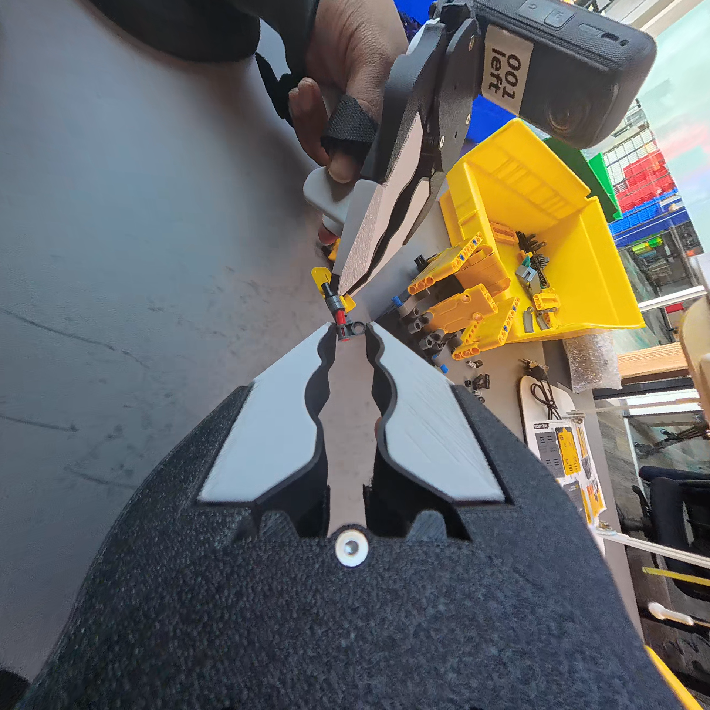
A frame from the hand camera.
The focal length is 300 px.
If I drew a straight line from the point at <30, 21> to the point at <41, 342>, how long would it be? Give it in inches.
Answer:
6.7
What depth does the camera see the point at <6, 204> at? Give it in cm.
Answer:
12.8
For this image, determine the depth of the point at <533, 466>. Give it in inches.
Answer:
2.8
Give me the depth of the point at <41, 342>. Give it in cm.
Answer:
12.3
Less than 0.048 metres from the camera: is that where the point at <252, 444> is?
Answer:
Nope.
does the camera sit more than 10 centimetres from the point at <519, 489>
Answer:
Nope.
